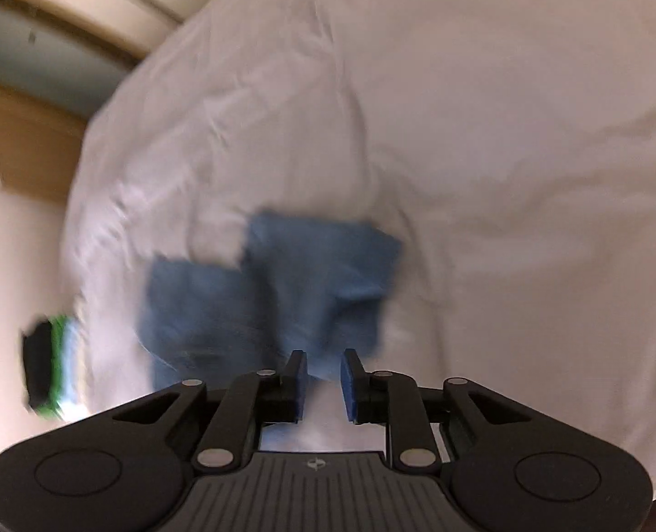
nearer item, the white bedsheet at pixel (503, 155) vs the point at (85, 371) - The white bedsheet at pixel (503, 155).
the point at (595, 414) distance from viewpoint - 22.4 centimetres.
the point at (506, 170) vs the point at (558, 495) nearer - The point at (558, 495).
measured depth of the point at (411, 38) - 38.0 centimetres.
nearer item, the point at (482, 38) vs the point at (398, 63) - The point at (482, 38).
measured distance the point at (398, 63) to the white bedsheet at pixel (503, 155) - 19.9 centimetres.
